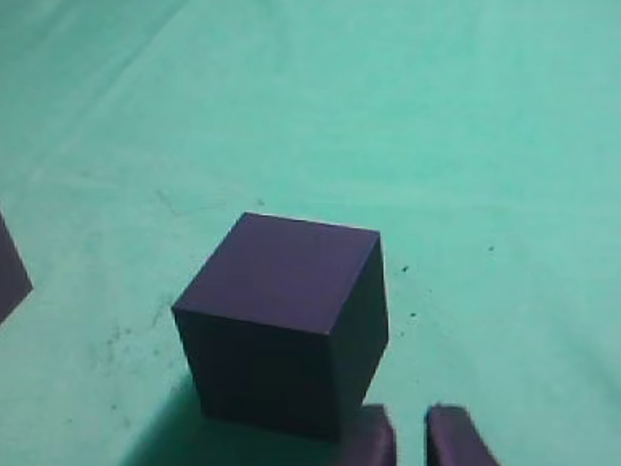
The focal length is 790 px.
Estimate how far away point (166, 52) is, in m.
0.529
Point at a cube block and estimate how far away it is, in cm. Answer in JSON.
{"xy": [286, 328], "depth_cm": 24.0}
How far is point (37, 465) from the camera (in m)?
0.268
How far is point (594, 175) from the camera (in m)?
0.388
